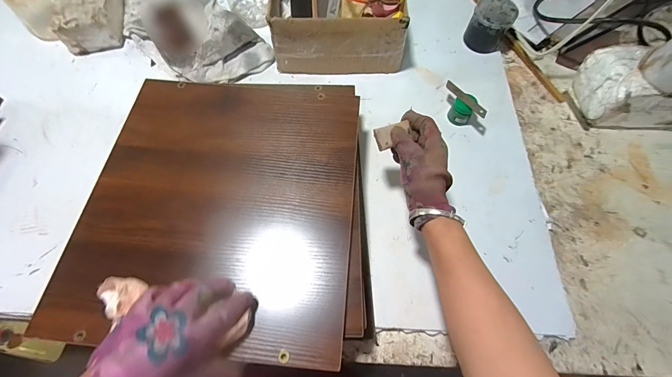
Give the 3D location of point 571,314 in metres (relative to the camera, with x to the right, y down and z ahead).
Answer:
(0.345, 0.186, 0.455)

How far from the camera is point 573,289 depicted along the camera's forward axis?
1.562 feet

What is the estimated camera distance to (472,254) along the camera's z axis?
1.101 ft

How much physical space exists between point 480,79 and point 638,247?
0.403 m

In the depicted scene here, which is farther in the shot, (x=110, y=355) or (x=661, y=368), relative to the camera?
(x=661, y=368)

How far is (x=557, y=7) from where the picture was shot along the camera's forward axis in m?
0.716

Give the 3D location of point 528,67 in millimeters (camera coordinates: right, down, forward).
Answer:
(424, -267, 682)

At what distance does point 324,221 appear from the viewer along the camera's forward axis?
39.9 cm

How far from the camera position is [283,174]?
0.426 metres

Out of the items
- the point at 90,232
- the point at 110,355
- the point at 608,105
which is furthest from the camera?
the point at 608,105

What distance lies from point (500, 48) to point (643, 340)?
0.606 metres

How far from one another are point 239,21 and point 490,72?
1.788 feet

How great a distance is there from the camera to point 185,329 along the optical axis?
0.284 metres

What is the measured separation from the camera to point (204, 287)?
314 mm

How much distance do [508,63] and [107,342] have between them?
83.6cm

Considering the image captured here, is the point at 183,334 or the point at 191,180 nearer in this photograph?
the point at 183,334

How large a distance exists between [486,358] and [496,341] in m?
0.020

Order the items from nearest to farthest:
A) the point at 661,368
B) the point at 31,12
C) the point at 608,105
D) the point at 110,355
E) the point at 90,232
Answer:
the point at 110,355 < the point at 90,232 < the point at 661,368 < the point at 608,105 < the point at 31,12

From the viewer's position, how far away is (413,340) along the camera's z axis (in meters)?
0.441

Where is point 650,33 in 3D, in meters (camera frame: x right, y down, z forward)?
(0.739, -0.364, 0.728)

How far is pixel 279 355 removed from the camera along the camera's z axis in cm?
33.1

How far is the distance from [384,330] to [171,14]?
70.1 cm
